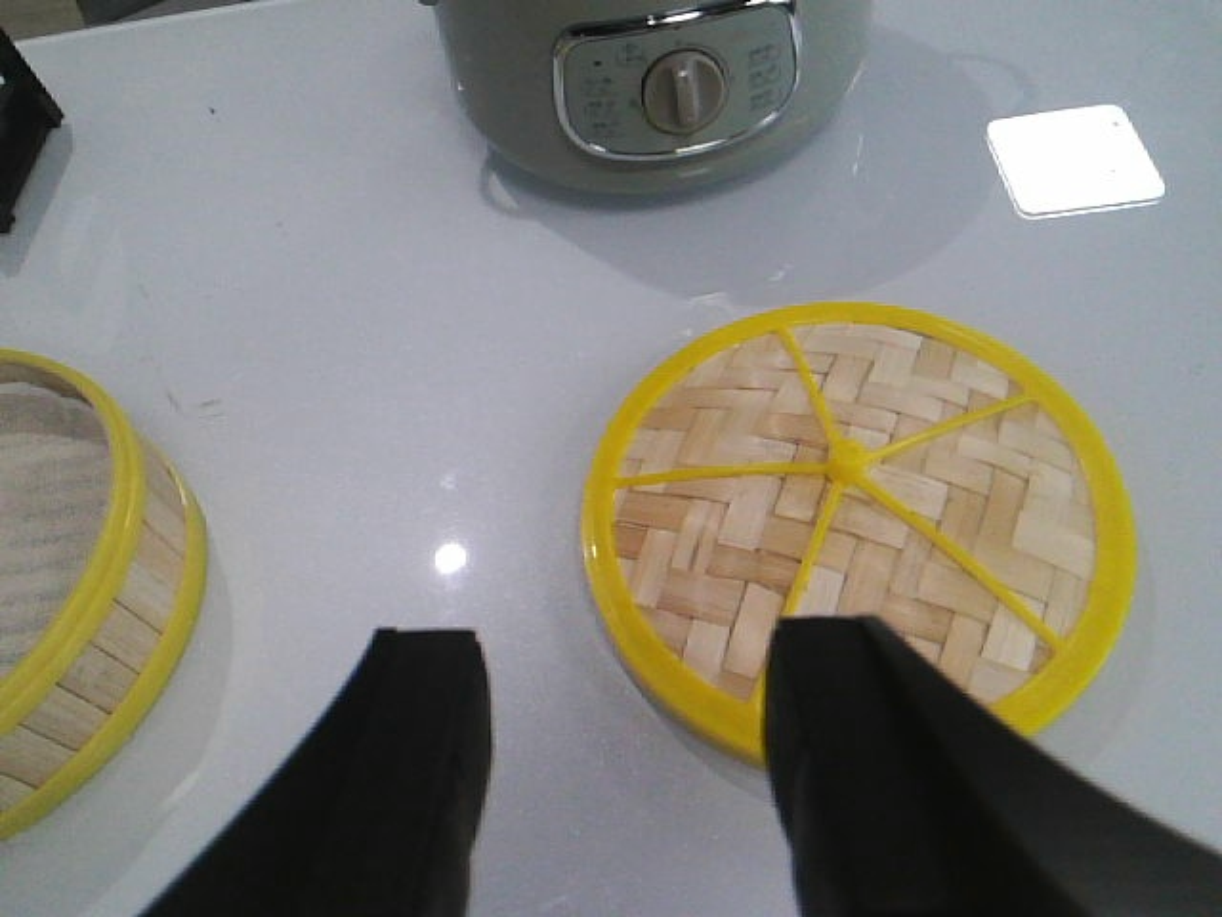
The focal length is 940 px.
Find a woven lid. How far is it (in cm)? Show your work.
Location: (858, 516)
Opposite edges: (584, 551), (1130, 498)
Apparent size = sqrt((1130 - 584)^2 + (551 - 498)^2) = 549 px
True size ≈ 21.9 cm
Depth = focal length * true size / apparent size = 940 * 21.9 / 549 = 37.5 cm
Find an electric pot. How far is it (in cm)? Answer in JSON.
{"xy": [652, 86], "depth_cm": 45.0}
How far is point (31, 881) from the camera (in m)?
0.36
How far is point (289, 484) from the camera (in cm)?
46.0
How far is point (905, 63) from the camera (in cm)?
58.4
